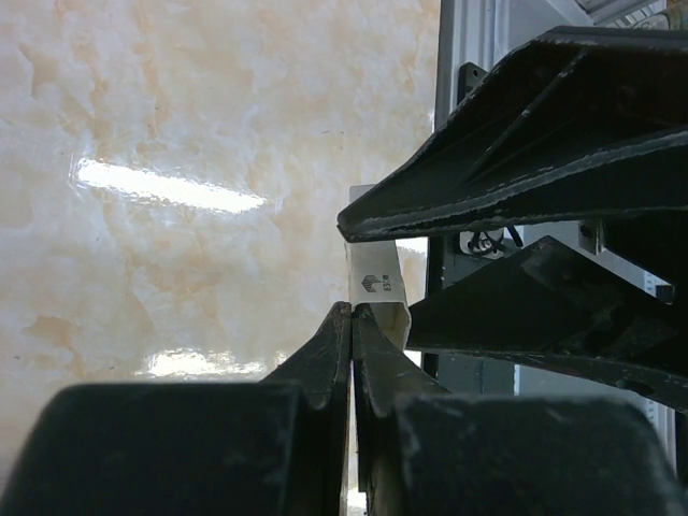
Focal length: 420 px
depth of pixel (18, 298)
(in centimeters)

The depth of pixel (18, 298) is 21.2 centimetres.

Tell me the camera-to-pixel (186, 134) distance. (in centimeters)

From the viewpoint of this photo, pixel (186, 134) is 26.7 centimetres away.

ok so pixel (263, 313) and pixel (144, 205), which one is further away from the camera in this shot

Depth comparison of pixel (263, 313) and pixel (144, 205): the farther is pixel (263, 313).

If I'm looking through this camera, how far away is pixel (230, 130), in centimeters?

The estimated depth of pixel (230, 130) from the camera is 28.5 centimetres.

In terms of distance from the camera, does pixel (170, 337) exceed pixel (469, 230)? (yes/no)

Yes

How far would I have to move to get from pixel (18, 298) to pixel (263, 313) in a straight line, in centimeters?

A straight line from pixel (18, 298) to pixel (263, 313) would be 13.6 centimetres long.

